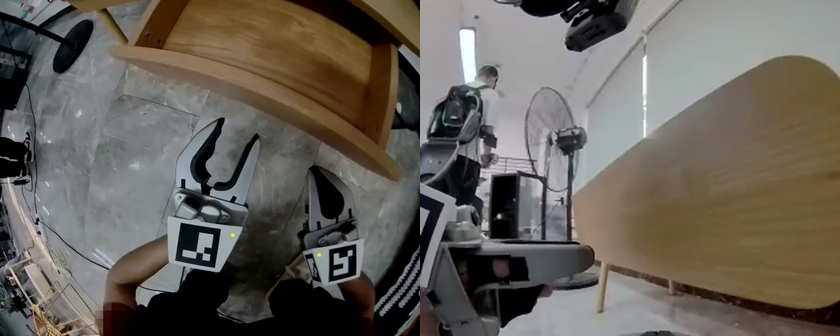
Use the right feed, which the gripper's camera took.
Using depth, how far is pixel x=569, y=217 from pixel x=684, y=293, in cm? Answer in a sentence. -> The vector from pixel x=569, y=217 to pixel x=684, y=293 has a length of 96 centimeters.
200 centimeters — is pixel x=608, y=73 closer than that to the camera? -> nope
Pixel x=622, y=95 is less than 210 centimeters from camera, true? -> nope
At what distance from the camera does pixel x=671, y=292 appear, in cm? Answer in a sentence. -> The camera sees pixel x=671, y=292 at a depth of 90 centimeters.
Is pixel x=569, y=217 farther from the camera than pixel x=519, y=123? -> nope
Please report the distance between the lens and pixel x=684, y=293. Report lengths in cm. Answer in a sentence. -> The camera sees pixel x=684, y=293 at a depth of 88 centimeters.
